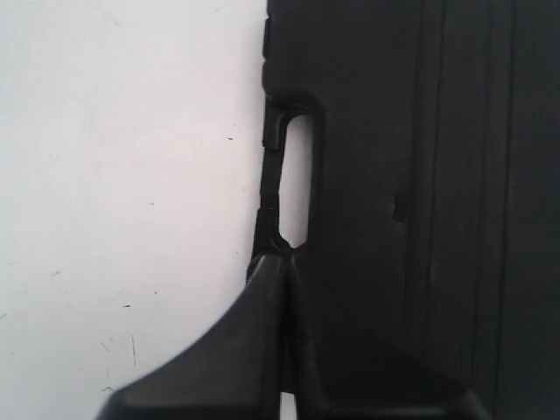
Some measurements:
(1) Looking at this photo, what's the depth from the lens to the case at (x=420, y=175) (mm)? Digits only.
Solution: 256
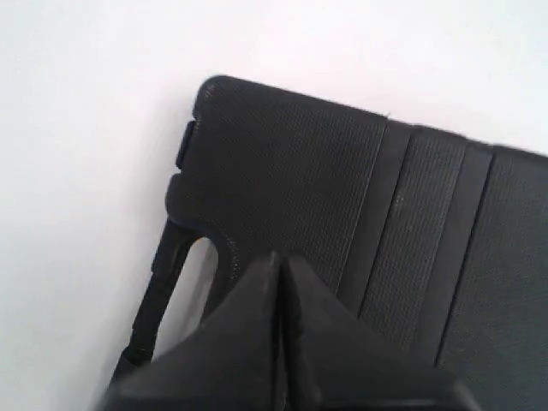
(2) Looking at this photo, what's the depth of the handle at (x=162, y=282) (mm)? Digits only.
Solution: 234
